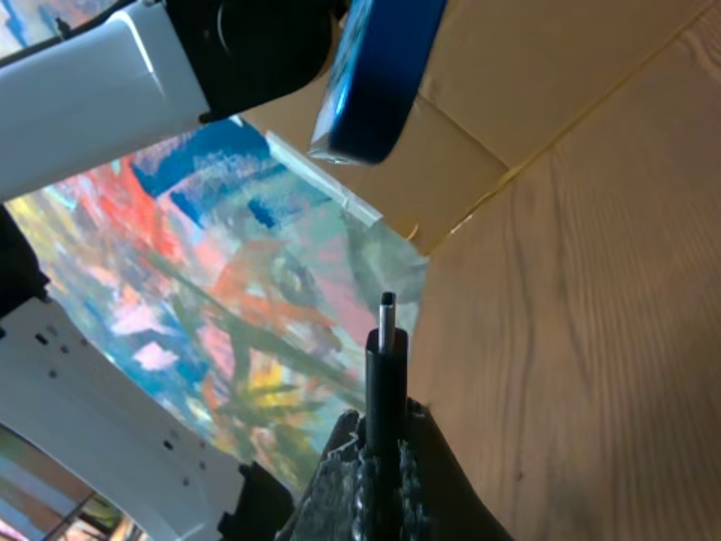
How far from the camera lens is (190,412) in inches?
56.11

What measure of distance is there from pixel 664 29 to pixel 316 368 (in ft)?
2.993

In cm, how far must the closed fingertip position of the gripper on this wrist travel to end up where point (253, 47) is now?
17.1

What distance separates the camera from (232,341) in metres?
1.174

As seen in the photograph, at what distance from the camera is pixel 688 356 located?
0.983 feet

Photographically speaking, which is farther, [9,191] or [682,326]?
[682,326]

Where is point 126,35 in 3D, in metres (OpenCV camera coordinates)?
(-0.095, -0.096, 0.198)

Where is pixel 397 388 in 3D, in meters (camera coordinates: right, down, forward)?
(0.006, 0.020, 0.085)

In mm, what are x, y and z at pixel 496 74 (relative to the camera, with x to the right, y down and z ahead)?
(184, -265, 653)

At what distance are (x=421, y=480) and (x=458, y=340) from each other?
1.671 feet

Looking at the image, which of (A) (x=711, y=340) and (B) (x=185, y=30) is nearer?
(B) (x=185, y=30)

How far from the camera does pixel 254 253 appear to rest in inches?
38.55

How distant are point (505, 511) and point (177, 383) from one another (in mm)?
1170

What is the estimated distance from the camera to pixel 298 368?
3.841 feet

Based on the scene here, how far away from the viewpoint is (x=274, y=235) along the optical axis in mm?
939

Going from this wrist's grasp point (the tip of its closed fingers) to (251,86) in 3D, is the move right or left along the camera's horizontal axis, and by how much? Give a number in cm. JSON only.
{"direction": "left", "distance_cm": 4.8}

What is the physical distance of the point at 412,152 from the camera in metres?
0.751

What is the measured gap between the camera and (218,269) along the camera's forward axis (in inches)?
40.63

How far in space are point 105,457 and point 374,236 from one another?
24.95 inches

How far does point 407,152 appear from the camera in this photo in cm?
75.2

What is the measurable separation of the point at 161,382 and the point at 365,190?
899mm

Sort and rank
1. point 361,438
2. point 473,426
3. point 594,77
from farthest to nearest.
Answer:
point 594,77 → point 473,426 → point 361,438

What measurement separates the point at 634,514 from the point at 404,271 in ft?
2.157

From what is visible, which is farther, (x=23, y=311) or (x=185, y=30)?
(x=23, y=311)

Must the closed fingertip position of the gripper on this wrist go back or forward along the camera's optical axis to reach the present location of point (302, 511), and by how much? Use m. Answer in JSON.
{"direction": "back", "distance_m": 0.033}

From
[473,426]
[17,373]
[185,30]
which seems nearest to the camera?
[185,30]

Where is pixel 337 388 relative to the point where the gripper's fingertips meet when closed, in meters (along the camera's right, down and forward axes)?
(-0.057, 0.249, 1.082)
